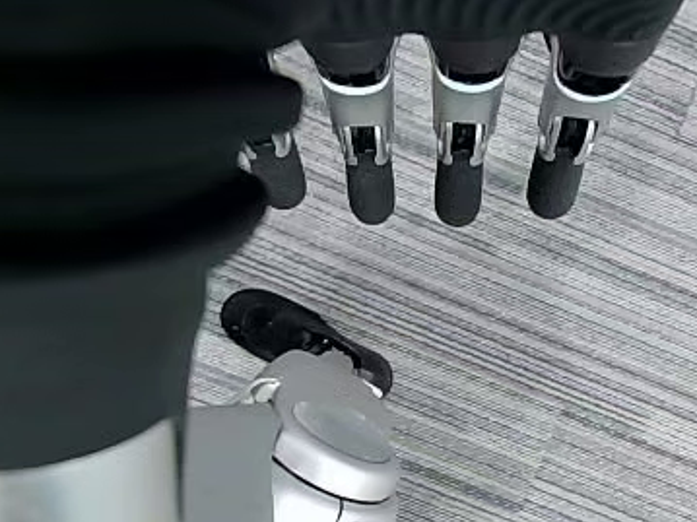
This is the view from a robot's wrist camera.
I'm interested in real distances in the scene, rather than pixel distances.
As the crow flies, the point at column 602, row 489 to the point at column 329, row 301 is 34.6 cm.
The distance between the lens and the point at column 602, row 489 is 58.7 cm.
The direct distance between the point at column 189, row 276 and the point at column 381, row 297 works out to 56.6 cm.
